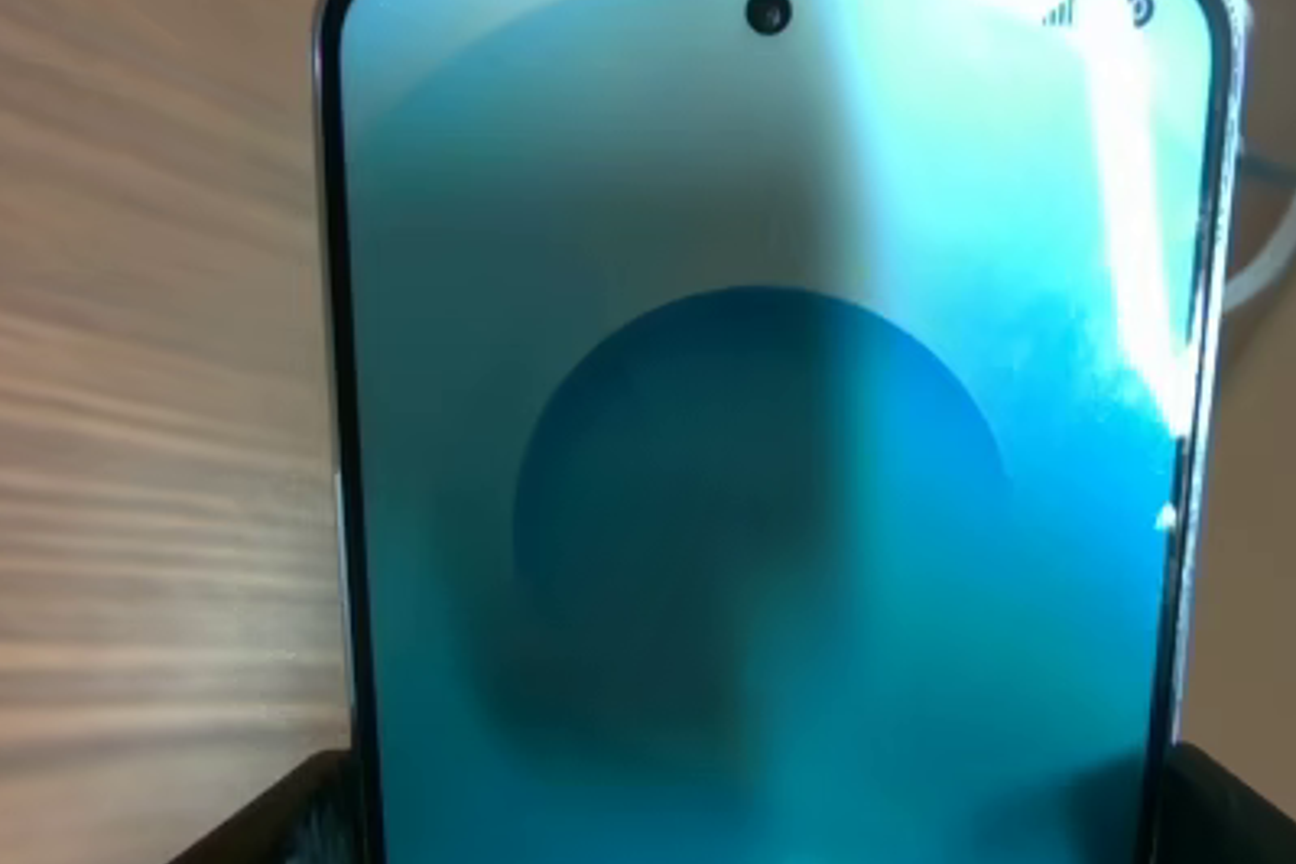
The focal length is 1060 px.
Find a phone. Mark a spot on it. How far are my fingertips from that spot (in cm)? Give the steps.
Where the fingertips would meet: pixel (746, 810), depth ~ 9.5 cm
Phone: pixel (777, 190), depth ~ 7.9 cm
Forward = object depth - fingertip depth = 7.9 - 9.5 = -1.6 cm
Right of the fingertips ~ 0.3 cm
Down from the fingertips ~ -5.2 cm
Total distance = sqrt(forward**2 + right**2 + down**2) = sqrt((-1.6)**2 + 0.3**2 + (-5.2)**2) = 5.4 cm
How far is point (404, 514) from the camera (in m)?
0.084
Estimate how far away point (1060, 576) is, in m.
0.084
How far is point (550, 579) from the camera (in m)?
0.086
